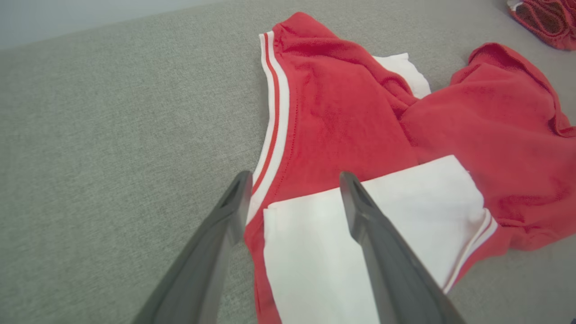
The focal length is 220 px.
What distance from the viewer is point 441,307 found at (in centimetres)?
5.1

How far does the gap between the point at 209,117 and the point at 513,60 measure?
309 millimetres

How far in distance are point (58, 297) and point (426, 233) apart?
214 millimetres

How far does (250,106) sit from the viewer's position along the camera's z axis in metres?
0.172

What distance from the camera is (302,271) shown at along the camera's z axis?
0.122m

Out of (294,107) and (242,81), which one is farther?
(242,81)

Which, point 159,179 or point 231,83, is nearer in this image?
point 159,179

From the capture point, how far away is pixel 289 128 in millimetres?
157

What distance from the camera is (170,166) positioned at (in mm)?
144

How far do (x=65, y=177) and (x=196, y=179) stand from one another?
3.37 inches

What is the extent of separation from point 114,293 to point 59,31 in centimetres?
26.8

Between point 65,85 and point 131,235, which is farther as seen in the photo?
point 65,85

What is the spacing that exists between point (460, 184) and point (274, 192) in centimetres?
11.8

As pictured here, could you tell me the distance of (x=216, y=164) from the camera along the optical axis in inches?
5.86

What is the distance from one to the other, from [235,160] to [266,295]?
0.088 m

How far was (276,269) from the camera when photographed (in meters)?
0.122

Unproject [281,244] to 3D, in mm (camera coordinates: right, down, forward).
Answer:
(-4, 43, 125)

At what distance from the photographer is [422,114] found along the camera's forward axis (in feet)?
0.477

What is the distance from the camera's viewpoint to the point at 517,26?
1.047 feet

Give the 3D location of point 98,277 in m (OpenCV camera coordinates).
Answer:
(-0.108, 0.061, 0.115)

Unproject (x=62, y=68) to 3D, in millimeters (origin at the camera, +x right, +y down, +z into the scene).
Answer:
(-193, -87, 170)
